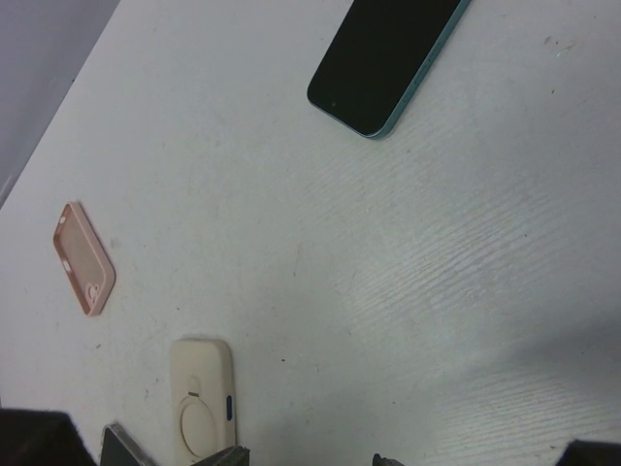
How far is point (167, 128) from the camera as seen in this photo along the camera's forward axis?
33.0cm

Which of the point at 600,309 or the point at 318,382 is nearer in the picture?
the point at 600,309

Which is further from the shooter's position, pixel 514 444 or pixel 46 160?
pixel 46 160

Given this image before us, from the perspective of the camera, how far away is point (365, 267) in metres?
0.238

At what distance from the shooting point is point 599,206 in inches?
6.45

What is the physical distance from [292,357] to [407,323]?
0.335 ft

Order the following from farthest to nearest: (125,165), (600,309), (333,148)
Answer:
(125,165) > (333,148) > (600,309)

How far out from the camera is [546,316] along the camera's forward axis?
183 millimetres

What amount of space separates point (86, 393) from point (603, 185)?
2.094 feet

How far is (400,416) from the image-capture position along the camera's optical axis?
242mm

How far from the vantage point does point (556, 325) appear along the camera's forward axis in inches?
7.13

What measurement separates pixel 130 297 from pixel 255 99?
0.277 meters

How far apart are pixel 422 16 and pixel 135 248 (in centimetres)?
33.9

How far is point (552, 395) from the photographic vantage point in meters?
0.187

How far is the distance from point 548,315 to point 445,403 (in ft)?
0.263

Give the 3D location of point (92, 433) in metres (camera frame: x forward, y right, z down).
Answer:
(0.541, -0.309, 0.289)

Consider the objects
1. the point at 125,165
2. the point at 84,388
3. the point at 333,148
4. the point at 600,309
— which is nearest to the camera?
the point at 600,309

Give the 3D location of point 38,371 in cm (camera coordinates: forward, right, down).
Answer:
(66.0, -47.3, 24.4)

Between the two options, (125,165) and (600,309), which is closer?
(600,309)

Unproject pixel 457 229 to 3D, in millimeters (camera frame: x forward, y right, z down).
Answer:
(201, 79, -1)

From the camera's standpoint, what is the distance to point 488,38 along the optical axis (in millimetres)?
178

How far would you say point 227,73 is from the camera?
0.912 feet

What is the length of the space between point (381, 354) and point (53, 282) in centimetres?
51.6
